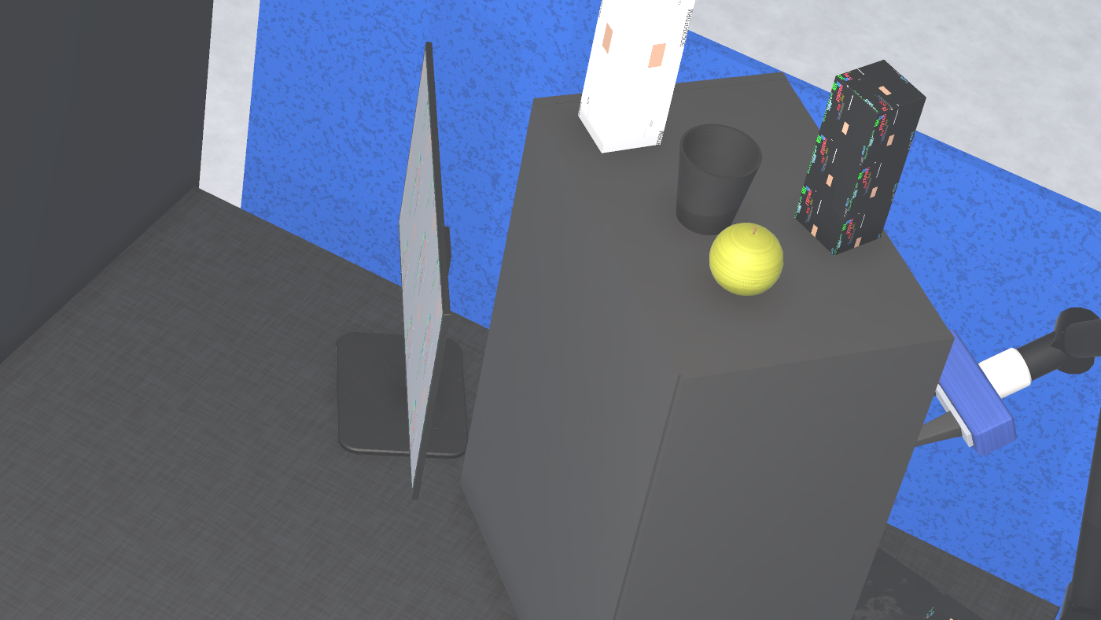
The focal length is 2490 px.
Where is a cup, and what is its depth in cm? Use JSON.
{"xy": [714, 176], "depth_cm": 258.2}
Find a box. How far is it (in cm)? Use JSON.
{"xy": [859, 156], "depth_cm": 257.3}
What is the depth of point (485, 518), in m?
3.116
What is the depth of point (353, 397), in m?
3.265
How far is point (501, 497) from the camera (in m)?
3.049
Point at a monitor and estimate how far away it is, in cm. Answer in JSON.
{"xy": [411, 360], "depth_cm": 314.6}
